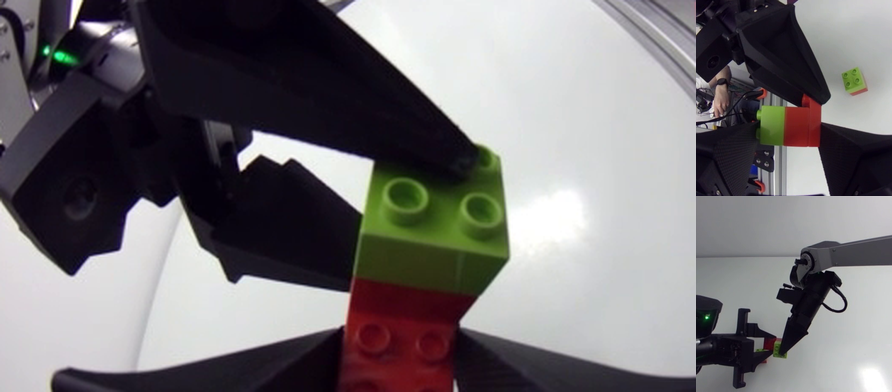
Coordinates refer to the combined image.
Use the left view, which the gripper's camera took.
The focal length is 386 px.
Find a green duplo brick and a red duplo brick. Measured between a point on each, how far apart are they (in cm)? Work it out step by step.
Green duplo brick: pixel (435, 228), depth ≈ 7.5 cm
Red duplo brick: pixel (397, 370), depth ≈ 9.3 cm
Difference across the image ≈ 3.6 cm
Depth difference = 9.3 - 7.5 = 1.8 cm
Total distance = √(difference across the image² + depth difference²) = √(3.6² + 1.8²) = 4.0 cm
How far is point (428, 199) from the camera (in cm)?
7.7
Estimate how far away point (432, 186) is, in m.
0.08
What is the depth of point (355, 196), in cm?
38.4
